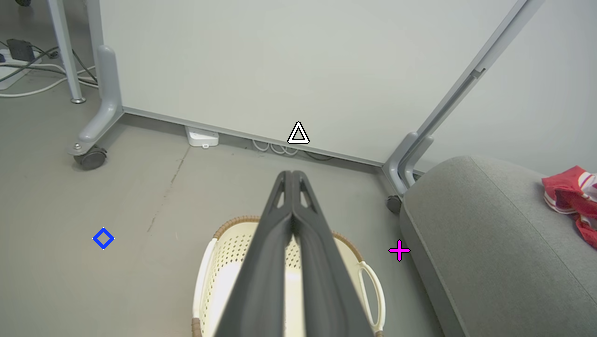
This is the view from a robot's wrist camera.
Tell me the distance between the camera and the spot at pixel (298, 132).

30.1 inches

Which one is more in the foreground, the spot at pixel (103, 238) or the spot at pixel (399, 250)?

The spot at pixel (103, 238)

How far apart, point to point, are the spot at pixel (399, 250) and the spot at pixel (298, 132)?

19.3 inches

